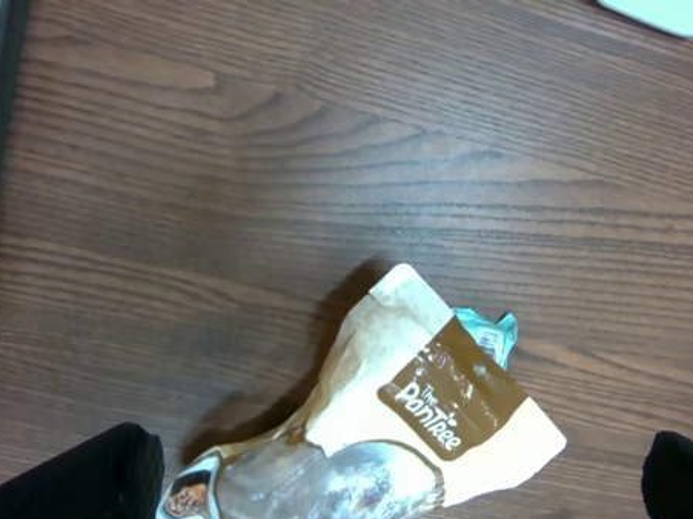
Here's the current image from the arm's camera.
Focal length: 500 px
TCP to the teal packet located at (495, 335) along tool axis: 21cm
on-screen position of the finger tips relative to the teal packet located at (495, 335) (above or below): Below
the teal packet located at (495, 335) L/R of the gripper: Right
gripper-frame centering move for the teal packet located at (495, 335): 7cm to the right / 11cm down
